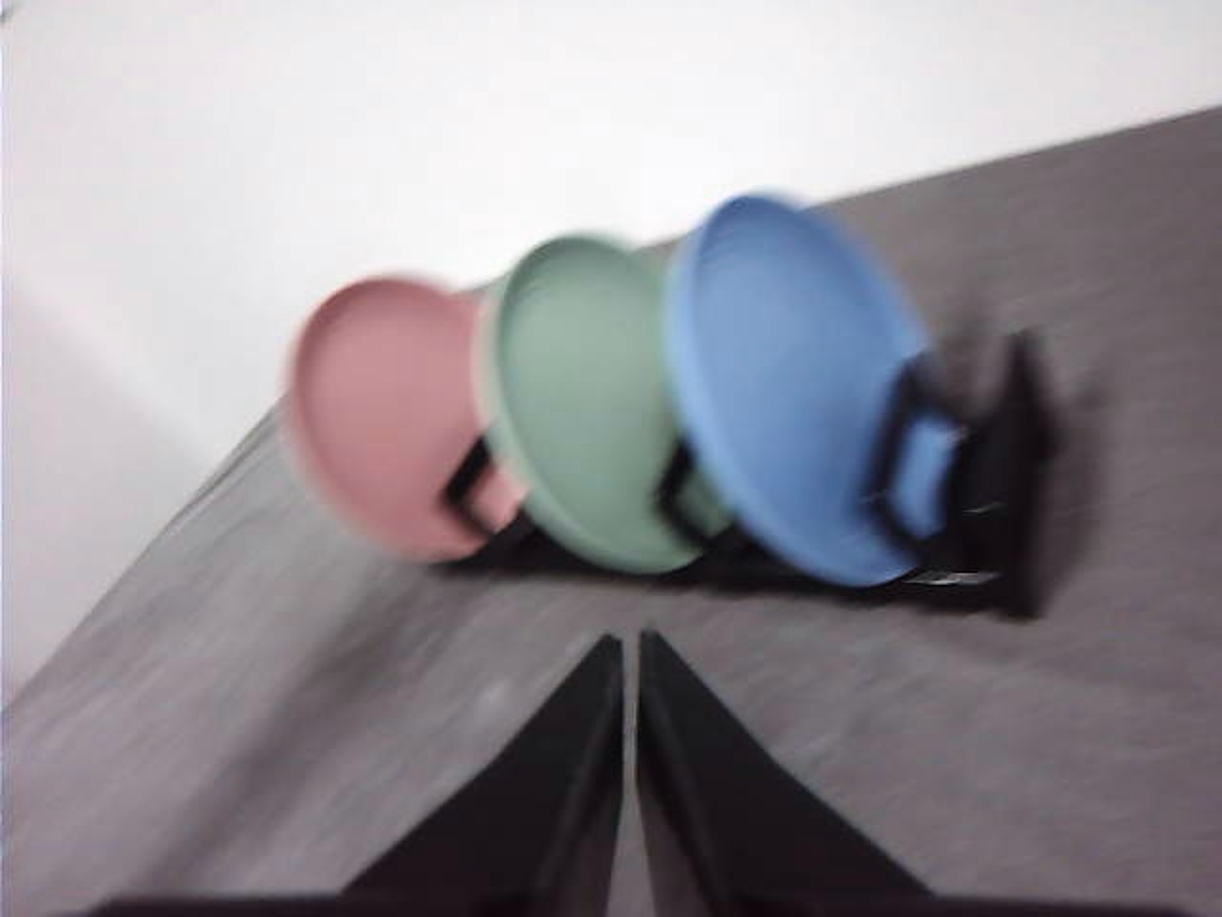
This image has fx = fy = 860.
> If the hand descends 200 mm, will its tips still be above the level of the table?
yes
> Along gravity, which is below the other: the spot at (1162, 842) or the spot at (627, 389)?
It's the spot at (1162, 842).
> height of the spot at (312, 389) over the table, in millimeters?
Its height is 165 mm.
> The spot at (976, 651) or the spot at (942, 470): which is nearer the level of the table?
It's the spot at (976, 651).
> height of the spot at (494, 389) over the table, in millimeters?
Its height is 171 mm.
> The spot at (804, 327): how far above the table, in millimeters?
Its height is 108 mm.
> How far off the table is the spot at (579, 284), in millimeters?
Its height is 156 mm.
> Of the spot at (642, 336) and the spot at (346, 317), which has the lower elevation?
The spot at (642, 336) is lower.
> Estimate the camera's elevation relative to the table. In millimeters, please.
The camera is at 361 mm.
